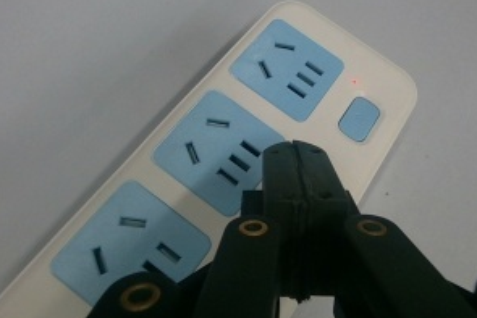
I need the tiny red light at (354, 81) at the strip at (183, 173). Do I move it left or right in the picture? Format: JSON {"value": "left"}
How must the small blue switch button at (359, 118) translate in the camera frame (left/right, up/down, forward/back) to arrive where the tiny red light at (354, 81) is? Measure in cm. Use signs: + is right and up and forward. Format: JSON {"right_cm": 0.0, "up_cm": 1.5, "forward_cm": 0.5}
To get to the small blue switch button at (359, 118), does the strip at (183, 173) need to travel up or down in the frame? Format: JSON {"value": "up"}
